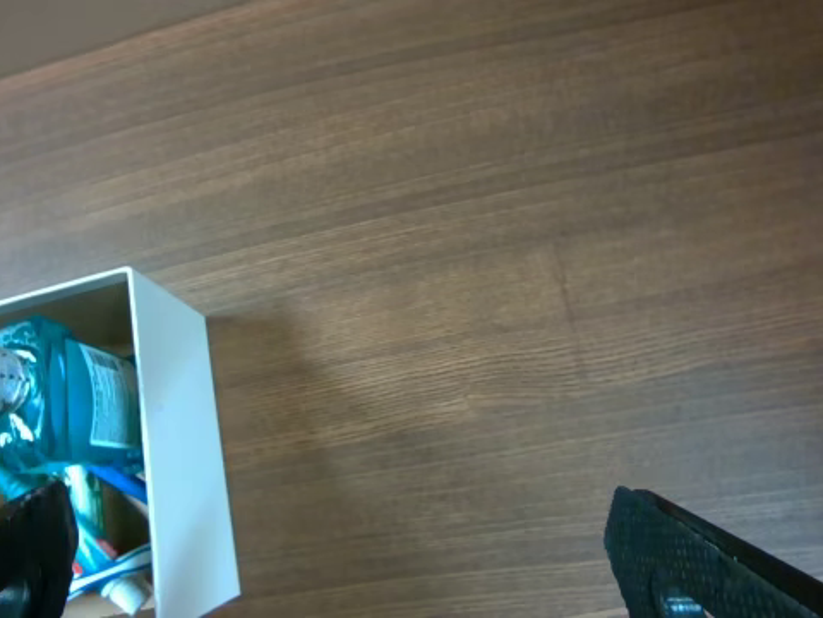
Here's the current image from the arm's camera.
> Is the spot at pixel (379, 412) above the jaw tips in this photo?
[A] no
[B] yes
[B] yes
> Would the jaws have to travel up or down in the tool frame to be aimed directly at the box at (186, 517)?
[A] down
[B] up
[A] down
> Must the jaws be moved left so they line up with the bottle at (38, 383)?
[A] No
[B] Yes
[B] Yes
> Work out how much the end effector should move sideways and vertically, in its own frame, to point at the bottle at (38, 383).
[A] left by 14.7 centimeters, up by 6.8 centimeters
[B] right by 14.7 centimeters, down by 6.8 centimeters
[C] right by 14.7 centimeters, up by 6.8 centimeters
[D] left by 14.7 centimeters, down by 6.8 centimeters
[D] left by 14.7 centimeters, down by 6.8 centimeters
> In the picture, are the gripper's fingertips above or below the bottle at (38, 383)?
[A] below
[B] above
[A] below
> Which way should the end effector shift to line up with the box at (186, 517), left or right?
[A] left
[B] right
[A] left
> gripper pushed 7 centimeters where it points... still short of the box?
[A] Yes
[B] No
[A] Yes
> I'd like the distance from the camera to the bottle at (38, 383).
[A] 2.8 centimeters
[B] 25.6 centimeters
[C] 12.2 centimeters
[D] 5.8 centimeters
[B] 25.6 centimeters
